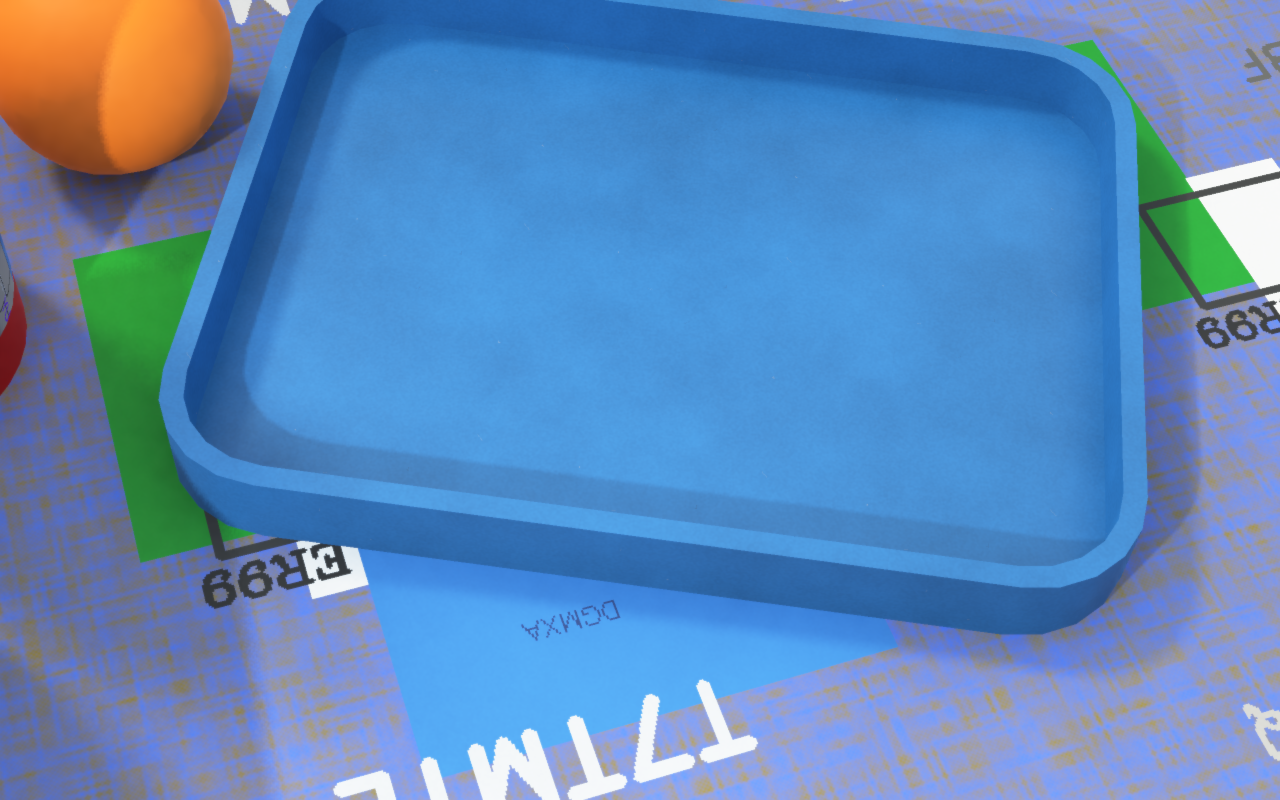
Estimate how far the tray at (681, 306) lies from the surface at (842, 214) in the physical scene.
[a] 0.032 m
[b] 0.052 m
[b] 0.052 m
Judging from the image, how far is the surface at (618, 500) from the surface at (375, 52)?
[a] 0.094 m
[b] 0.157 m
[b] 0.157 m
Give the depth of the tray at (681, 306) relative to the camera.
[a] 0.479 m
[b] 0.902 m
[a] 0.479 m
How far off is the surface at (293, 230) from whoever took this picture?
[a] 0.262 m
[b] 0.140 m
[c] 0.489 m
[c] 0.489 m
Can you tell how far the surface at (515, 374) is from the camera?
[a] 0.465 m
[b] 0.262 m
[a] 0.465 m
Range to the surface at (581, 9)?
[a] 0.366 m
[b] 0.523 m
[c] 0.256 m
[b] 0.523 m
